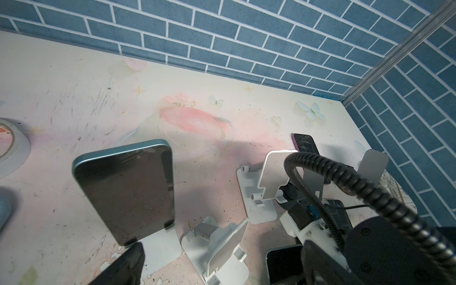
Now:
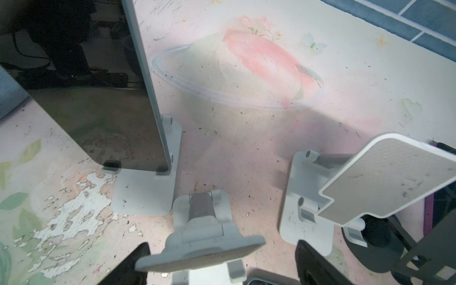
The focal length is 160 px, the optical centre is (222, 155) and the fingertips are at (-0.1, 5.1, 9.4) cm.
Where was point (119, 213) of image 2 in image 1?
[143, 277]
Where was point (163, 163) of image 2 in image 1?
[171, 218]
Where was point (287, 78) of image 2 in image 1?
[211, 128]
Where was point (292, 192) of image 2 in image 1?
[245, 194]
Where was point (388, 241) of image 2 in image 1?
[296, 194]
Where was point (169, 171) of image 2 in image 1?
[174, 222]
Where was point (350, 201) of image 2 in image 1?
[271, 184]
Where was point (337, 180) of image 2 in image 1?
[262, 178]
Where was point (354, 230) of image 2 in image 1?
[280, 197]
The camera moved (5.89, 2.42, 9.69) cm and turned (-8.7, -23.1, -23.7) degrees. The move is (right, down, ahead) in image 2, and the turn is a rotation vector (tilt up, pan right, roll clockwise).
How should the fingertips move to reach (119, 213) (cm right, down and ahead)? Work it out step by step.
In image 1: (143, 277)
Lens distortion: small
Without the rotation = (143, 277) rotated by (8.7, 23.1, 23.7) degrees = (186, 209)
Parallax in x = 186 − 119 = 67 px
Pixels from centre = 186 − 222 = -36 px
Depth = (focal length × move right − pixels from centre × move ahead) ÷ parallax = (160 × 5.89 − (-36) × 9.69) ÷ 67 = (942.4 − (-348.84)) ÷ 67 = 1291.24 ÷ 67 = 19.3 cm
Right of the camera ≈ -12.4 cm
Down from the camera ≈ 6.4 cm
Offset = (right, down, depth) − fingertips = (-12.4, 6.4, 19.3) − (-0.1, 5.1, 9.4) = (-12.3, 1.3, 9.9) cm
Would the fingertips close on that exact spot? no
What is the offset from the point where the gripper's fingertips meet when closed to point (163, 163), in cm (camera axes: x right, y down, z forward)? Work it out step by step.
In image 1: (171, 218)
Lens distortion: small
Without the rotation = (171, 218) rotated by (8.7, 23.1, 23.7) degrees = (222, 178)
Parallax in x = 222 − 163 = 59 px
Pixels from centre = 222 − 222 = 0 px
Depth = (focal length × move right − pixels from centre × move ahead) ÷ parallax = (160 × 5.89 − 0 × 9.69) ÷ 59 = (942.4 − 0) ÷ 59 = 942.4 ÷ 59 = 16.0 cm
Right of the camera = (x − centre x) × depth ÷ focal length = (163 − 222) × 16.0 ÷ 160 = -5.9 cm
Down from the camera = (y − centre y) × depth ÷ focal length = (163 − 155) × 16.0 ÷ 160 = 0.8 cm
Offset = (right, down, depth) − fingertips = (-5.9, 0.8, 16.0) − (-0.1, 5.1, 9.4) = (-5.8, -4.3, 6.6) cm
Would the fingertips close on that exact spot? no
